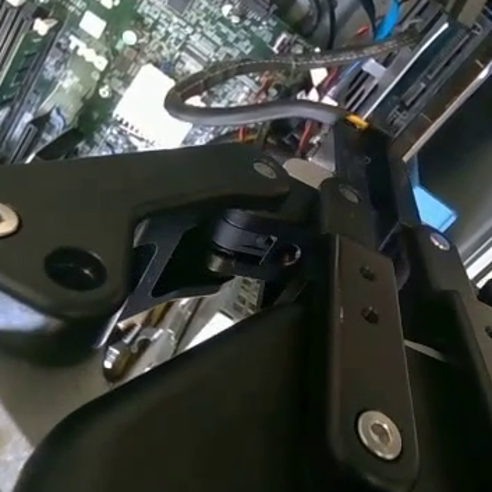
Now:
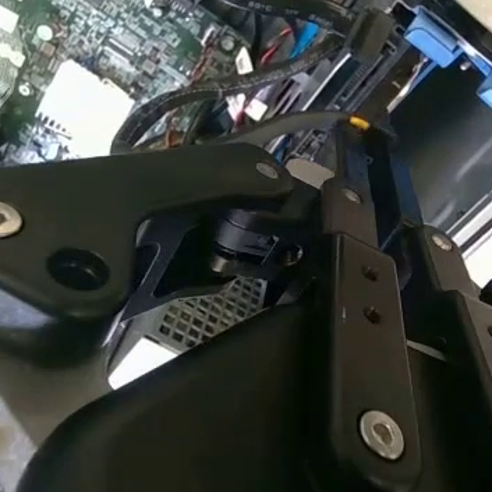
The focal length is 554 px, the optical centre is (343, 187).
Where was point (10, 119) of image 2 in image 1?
[87, 120]
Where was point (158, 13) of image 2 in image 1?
[235, 20]
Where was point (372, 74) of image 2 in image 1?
[457, 54]
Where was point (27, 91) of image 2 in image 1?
[106, 93]
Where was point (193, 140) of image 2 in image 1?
[264, 136]
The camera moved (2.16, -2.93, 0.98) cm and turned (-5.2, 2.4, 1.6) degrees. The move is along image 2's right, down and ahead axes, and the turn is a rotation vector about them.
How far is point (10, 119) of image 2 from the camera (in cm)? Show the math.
Match in image 1: (87, 120)
Lens distortion: small
Without the rotation = (87, 120) rotated by (5.2, -2.4, -1.6) degrees = (52, 74)
Parallax in y = 74 - 119 = -45 px
Pixels from centre = 74 - 187 = -113 px
Depth = (focal length * move down - pixels from centre * move ahead) / parallax = (554 * (-2.93) - (-113) * 0.98) / (-45) = (-1623.22 - (-110.74)) / (-45) = -1512.48 / (-45) = 33.6 cm
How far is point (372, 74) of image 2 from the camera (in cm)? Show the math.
Match in image 1: (457, 54)
Lens distortion: small
Without the rotation = (457, 54) rotated by (5.2, -2.4, -1.6) degrees = (431, -2)
Parallax in y = -2 - 74 = -76 px
Pixels from centre = -2 - 187 = -189 px
Depth = (focal length * move down - pixels from centre * move ahead) / parallax = (554 * (-2.93) - (-189) * 0.98) / (-76) = (-1623.22 - (-185.22)) / (-76) = -1438 / (-76) = 18.9 cm
